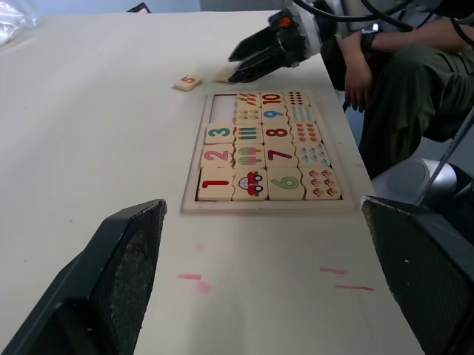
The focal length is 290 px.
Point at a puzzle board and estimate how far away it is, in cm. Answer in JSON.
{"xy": [265, 155], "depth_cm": 27.3}
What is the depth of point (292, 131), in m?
0.30
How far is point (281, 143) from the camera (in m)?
0.29
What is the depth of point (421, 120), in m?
0.83
